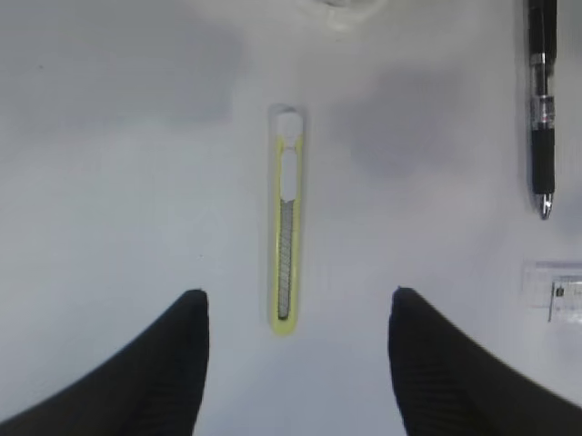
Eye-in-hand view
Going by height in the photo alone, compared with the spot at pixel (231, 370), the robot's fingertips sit higher.
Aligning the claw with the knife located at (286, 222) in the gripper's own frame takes 1 cm to the left and 3 cm down.
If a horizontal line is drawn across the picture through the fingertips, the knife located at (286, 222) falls above it.
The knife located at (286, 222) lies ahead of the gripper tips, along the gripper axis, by 13 cm.
